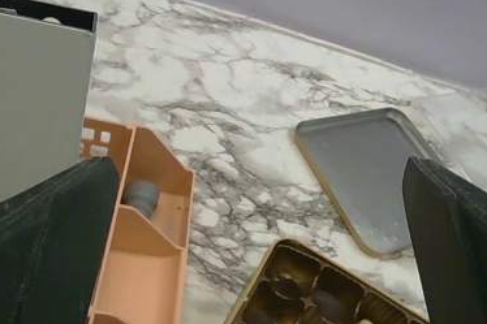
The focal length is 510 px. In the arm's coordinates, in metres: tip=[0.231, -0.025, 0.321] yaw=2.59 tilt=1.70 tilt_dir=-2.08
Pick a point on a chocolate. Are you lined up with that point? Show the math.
Chocolate: at (331, 307)
Spot straight below the gripper: below the picture
Error right in the picture ≈ 0.144 m
Error up in the picture ≈ 0.105 m
Picture right, in the arm's axes = (cos(yaw), sin(yaw)) = (cos(2.59), sin(2.59)) = (-0.852, 0.524)
Picture up, in the arm's axes = (-sin(yaw), cos(yaw)) = (-0.524, -0.852)
Move = error right * picture right + error up * picture up = 0.144 * (-0.852, 0.524) + 0.105 * (-0.524, -0.852) = (-0.178, -0.014) m
Goal = tip + move = (0.231, -0.025) + (-0.178, -0.014) = (0.053, -0.039) m
Distance to move = sqrt((-0.178)^2 + (-0.014)^2) = 0.179 m
Lined up (within 0.02 m)? 0.179 >= 0.02, so no
